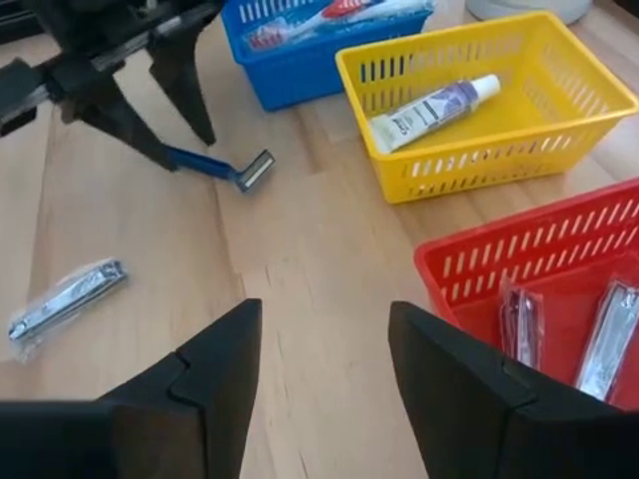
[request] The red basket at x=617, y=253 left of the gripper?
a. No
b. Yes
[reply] a
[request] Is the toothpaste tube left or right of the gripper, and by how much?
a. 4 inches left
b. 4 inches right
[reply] b
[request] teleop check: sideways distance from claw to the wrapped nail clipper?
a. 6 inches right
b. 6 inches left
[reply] b
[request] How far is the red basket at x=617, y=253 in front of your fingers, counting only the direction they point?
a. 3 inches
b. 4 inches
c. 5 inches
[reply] c
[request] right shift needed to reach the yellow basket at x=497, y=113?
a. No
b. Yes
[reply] b
